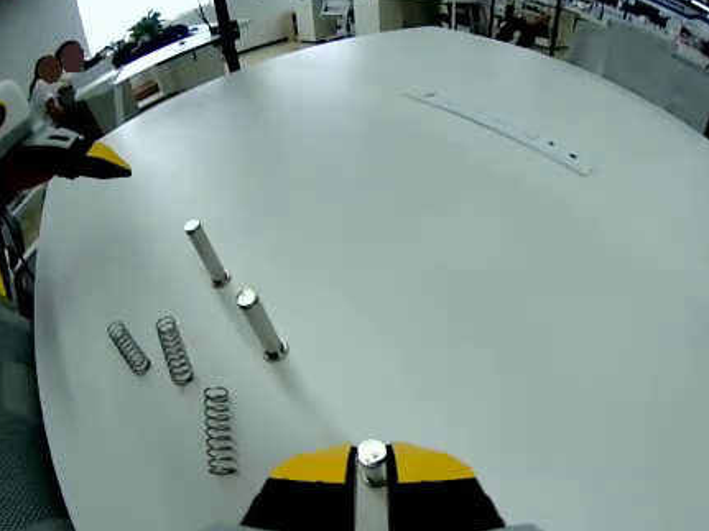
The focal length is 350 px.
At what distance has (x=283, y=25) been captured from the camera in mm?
3993

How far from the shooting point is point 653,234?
258 millimetres

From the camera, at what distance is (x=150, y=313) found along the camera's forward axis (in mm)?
243

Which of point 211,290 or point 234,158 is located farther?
point 234,158

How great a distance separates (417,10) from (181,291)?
4223mm

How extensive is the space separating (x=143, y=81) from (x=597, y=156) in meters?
4.516

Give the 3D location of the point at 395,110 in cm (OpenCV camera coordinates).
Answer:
(5.4, -21.3, 44.1)

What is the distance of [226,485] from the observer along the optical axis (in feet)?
0.513

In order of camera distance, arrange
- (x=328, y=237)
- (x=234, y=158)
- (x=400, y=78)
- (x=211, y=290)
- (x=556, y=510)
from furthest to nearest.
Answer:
1. (x=400, y=78)
2. (x=234, y=158)
3. (x=328, y=237)
4. (x=211, y=290)
5. (x=556, y=510)

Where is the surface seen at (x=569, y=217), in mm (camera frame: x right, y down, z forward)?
(199, -47, 277)

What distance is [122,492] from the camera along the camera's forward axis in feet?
0.485

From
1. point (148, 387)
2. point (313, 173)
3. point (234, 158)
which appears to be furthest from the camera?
point (234, 158)

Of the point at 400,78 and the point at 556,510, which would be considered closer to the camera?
the point at 556,510

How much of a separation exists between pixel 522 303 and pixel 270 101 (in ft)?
1.587

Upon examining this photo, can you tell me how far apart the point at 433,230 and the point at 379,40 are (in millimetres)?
777

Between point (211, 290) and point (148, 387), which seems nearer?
point (148, 387)

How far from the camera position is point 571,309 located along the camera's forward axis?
21.3 cm

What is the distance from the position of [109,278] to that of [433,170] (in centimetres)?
33.8

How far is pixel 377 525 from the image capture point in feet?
0.456

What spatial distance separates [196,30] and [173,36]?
1.140ft

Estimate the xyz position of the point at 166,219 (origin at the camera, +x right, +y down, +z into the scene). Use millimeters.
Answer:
(-195, -50, 322)

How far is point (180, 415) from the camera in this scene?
0.186 m

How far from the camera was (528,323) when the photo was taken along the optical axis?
21.1 cm
